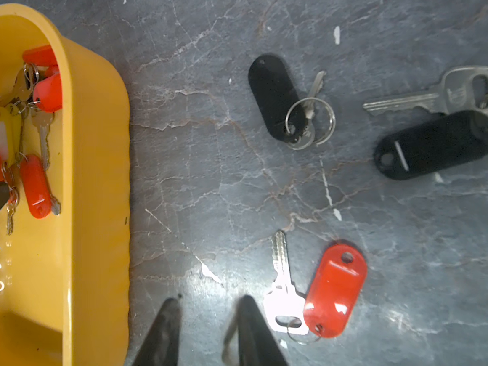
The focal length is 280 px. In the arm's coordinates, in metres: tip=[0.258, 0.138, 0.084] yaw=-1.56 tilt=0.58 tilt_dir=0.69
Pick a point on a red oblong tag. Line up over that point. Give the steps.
Red oblong tag: pixel (339, 280)
Where the gripper would land: (261, 231)
Error right in the picture ~ 0.043 m
Error up in the picture ~ -0.018 m
Picture right, in the arm's axes = (cos(yaw), sin(yaw)) = (cos(-1.56), sin(-1.56)) = (0.011, -1.000)
Picture up, in the arm's axes = (-sin(yaw), cos(yaw)) = (1.000, 0.011)
Move = error right * picture right + error up * picture up = 0.043 * (0.011, -1.000) + (-0.018) * (1.000, 0.011) = (-0.018, -0.043) m
Target = tip + move = (0.258, 0.138) + (-0.018, -0.043) = (0.240, 0.095) m
Length of the move = sqrt((-0.018)**2 + (-0.043)**2) = 0.047 m
Lined up to begin with (within 0.02 m)? 0.047 >= 0.02, so no
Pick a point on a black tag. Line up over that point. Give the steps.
Black tag: pixel (269, 78)
Where the gripper would land: (261, 231)
Error right in the picture ~ 0.004 m
Error up in the picture ~ 0.083 m
Picture right, in the arm's axes = (cos(yaw), sin(yaw)) = (cos(-1.56), sin(-1.56)) = (0.011, -1.000)
Picture up, in the arm's axes = (-sin(yaw), cos(yaw)) = (1.000, 0.011)
Move = error right * picture right + error up * picture up = 0.004 * (0.011, -1.000) + 0.083 * (1.000, 0.011) = (0.083, -0.003) m
Target = tip + move = (0.258, 0.138) + (0.083, -0.003) = (0.341, 0.135) m
Length of the move = sqrt(0.083**2 + (-0.003)**2) = 0.083 m
Lined up to begin with (within 0.02 m)? 0.083 >= 0.02, so no
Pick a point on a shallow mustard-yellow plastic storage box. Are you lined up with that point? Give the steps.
Shallow mustard-yellow plastic storage box: pixel (22, 327)
Where the gripper would land: (261, 231)
Error right in the picture ~ -0.202 m
Error up in the picture ~ -0.102 m
Picture right, in the arm's axes = (cos(yaw), sin(yaw)) = (cos(-1.56), sin(-1.56)) = (0.011, -1.000)
Picture up, in the arm's axes = (-sin(yaw), cos(yaw)) = (1.000, 0.011)
Move = error right * picture right + error up * picture up = -0.202 * (0.011, -1.000) + (-0.102) * (1.000, 0.011) = (-0.104, 0.201) m
Target = tip + move = (0.258, 0.138) + (-0.104, 0.201) = (0.154, 0.339) m
Length of the move = sqrt((-0.104)**2 + 0.201**2) = 0.226 m
Lined up (within 0.02 m)? 0.226 >= 0.02, so no
